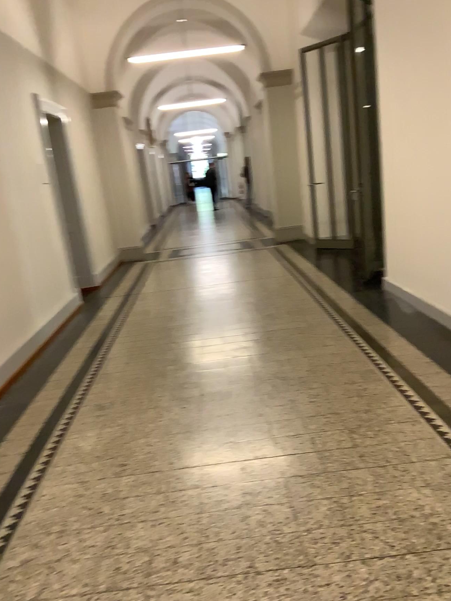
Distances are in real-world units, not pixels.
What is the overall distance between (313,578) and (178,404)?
1.77 m

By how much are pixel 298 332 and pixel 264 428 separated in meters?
1.76

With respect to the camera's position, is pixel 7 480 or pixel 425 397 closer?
pixel 7 480

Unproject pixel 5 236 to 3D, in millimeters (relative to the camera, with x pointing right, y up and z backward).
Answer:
(-1851, 540, -4654)

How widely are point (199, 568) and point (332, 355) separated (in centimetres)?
233

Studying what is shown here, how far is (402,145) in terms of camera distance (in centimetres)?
486

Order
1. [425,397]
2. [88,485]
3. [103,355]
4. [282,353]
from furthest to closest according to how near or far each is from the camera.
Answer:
[103,355] > [282,353] > [425,397] > [88,485]

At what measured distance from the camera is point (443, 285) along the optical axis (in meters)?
4.51

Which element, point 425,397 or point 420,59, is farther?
point 420,59

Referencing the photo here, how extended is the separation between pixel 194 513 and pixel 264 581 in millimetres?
521

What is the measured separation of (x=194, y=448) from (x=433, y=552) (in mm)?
1341

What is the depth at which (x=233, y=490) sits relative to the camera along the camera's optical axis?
255 cm

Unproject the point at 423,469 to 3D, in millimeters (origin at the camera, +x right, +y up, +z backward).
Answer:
(904, -775, -2530)

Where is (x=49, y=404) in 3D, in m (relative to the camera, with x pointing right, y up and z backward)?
(-1.21, -0.72, -3.80)

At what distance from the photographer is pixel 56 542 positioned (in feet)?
7.65

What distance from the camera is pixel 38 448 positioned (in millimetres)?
3177

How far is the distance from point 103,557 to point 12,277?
3.14 meters

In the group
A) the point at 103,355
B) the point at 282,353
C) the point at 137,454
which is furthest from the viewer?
the point at 103,355

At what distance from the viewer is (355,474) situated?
8.36 ft

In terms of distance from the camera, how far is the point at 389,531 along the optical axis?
2149 millimetres

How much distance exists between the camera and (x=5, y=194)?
472cm

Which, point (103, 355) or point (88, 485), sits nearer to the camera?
point (88, 485)

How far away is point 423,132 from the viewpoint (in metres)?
4.44
